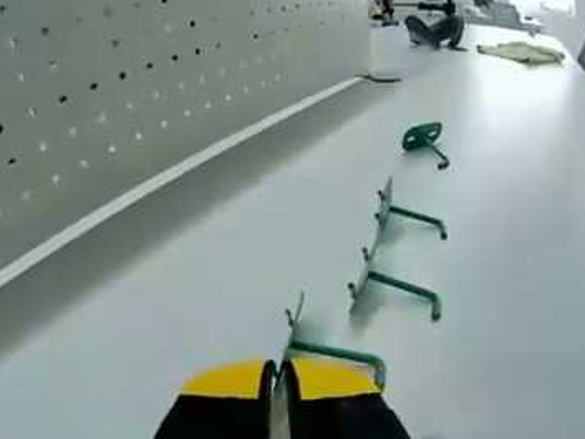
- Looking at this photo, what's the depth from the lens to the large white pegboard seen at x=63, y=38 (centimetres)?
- ~17.9 cm
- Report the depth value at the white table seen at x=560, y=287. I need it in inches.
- ~5.7 in
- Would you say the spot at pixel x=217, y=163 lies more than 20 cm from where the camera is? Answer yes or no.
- yes
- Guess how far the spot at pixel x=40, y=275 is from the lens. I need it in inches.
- ~7.7 in
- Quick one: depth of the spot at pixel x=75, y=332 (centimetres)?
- ~15.7 cm
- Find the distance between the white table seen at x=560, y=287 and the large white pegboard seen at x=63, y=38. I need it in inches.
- ~13.5 in
